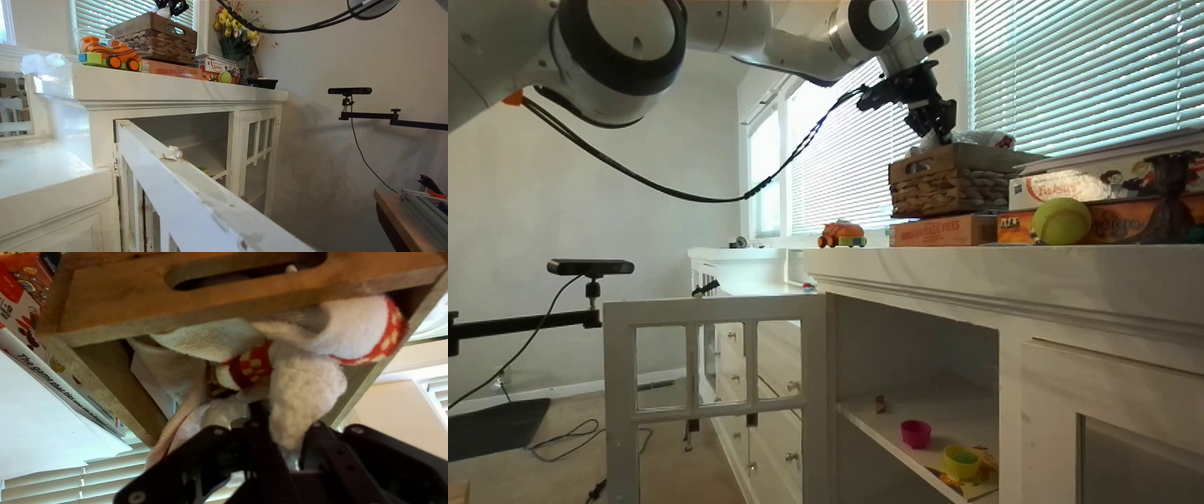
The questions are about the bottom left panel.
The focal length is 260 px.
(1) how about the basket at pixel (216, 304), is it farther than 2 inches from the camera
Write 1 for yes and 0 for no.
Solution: 1
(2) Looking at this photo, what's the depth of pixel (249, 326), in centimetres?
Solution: 12.1 centimetres
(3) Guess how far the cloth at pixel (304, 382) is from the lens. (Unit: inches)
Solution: 4.8 inches
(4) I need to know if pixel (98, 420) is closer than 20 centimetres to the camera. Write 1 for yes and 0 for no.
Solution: 0
